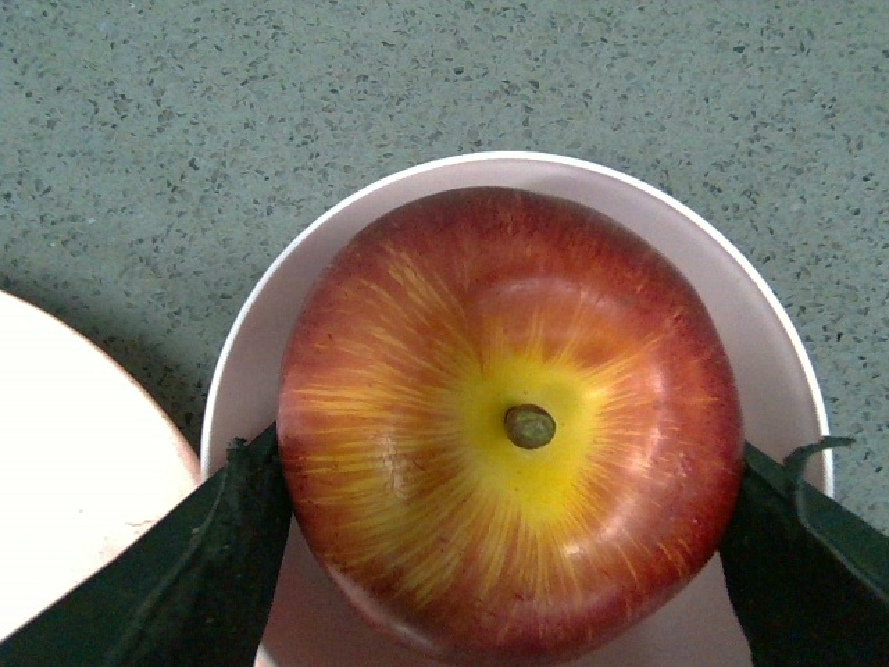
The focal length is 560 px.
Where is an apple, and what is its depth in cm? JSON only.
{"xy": [510, 441], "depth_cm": 7.6}
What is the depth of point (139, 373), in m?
0.14
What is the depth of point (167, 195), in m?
0.16
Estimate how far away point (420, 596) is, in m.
0.07
